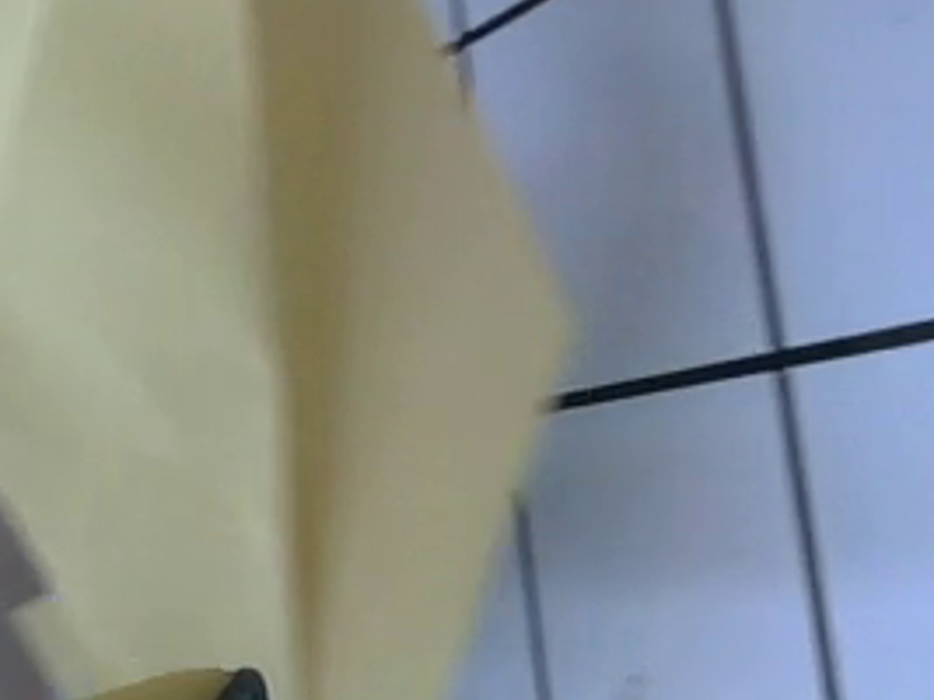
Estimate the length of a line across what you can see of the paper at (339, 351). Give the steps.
Real span ≈ 9.5 cm
Opposite edges: (6, 511), (543, 255)
Span in pixels = √((543 - 6)² + (511 - 255)²) = 595 px
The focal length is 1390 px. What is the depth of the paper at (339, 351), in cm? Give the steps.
Depth = focal length · real span / span in pixels = 1390 · 9.5 / 595 = 22.2 cm
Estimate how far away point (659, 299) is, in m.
0.312
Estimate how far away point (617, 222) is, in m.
0.324
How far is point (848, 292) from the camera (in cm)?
26.8
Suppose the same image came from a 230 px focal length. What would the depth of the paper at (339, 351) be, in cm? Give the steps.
Depth = focal length · real span / span in pixels = 230 · 9.5 / 595 = 3.7 cm
